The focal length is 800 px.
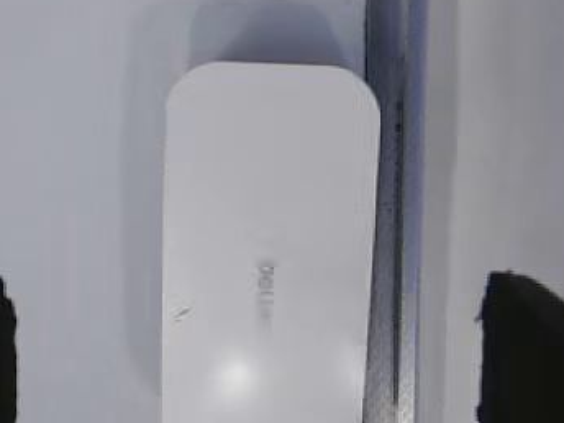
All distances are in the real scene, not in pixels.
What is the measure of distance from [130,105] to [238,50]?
0.040m

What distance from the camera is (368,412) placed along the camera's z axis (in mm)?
282

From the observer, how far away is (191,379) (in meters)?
0.256

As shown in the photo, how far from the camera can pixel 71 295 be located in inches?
10.79

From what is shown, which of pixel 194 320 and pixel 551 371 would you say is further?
pixel 194 320

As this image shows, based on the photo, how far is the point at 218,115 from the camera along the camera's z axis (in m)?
0.231

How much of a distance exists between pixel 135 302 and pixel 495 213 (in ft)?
0.407

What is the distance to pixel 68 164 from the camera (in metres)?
0.263

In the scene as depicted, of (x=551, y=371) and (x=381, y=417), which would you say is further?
(x=381, y=417)

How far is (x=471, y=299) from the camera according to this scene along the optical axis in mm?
278

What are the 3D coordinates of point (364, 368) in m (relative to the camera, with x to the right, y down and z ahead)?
(0.025, 0.048, 0.253)

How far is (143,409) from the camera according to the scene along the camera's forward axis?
0.284 metres

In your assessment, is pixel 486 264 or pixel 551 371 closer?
pixel 551 371

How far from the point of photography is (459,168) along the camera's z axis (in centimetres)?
26.6

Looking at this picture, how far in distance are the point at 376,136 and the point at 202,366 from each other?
9.0cm

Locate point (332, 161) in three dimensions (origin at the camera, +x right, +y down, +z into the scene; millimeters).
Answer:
(15, -15, 235)

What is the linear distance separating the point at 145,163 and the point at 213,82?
46mm

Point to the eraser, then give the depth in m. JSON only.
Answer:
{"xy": [263, 271], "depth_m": 0.244}
